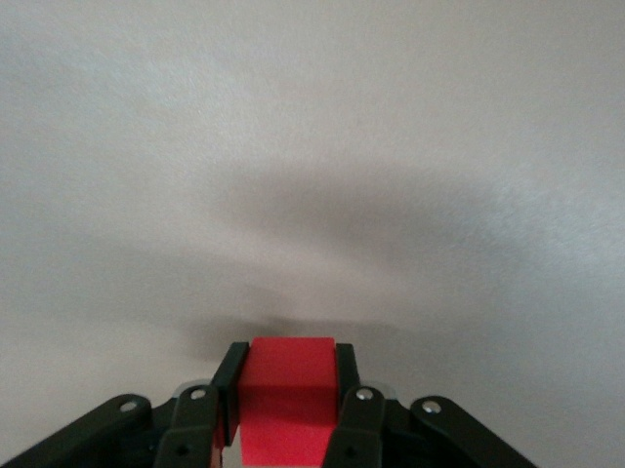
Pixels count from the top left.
Question: the point at (28, 443) vs the red cube at (287, 400), which is further away
Answer: the point at (28, 443)

Question: Give the 3D distance separating the point at (150, 438) and the red cube at (287, 400). Give it in centimeters.
Answer: 4 cm

Question: the depth at the point at (460, 155)? Give it in centimeters.
Answer: 18 cm

